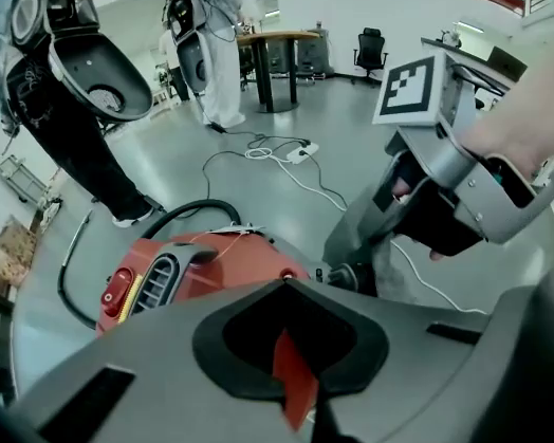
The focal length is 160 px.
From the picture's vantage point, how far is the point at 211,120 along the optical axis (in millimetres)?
1259

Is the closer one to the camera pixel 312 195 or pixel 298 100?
pixel 312 195

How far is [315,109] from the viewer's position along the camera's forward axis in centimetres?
137.6

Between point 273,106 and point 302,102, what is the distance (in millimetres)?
366

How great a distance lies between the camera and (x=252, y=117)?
138.2 centimetres

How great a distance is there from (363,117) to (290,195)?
1220mm

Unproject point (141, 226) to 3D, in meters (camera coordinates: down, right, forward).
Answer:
(0.047, -0.743, 0.741)

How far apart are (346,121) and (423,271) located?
1.297 metres

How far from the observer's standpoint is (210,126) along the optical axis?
4.386ft

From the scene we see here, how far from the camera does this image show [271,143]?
40.85 inches

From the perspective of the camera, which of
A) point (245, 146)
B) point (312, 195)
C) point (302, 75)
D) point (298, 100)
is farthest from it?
point (302, 75)

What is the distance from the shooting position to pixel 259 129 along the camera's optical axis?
1.194 m

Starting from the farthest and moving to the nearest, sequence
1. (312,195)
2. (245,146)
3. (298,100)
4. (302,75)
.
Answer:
(302,75) → (298,100) → (245,146) → (312,195)

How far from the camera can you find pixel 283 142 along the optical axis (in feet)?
3.368

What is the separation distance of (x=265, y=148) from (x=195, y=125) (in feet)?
3.642

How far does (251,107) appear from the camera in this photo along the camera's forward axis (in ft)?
5.230

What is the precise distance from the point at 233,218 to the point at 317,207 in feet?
1.200

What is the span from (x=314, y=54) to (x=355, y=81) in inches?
39.64

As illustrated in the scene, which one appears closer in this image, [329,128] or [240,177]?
[240,177]

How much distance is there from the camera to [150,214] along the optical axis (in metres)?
0.775

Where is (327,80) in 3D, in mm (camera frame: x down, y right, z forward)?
(-2696, 961, 2330)

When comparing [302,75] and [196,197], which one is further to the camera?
[302,75]

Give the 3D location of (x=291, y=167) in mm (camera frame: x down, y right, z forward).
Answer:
(-299, 78, 855)
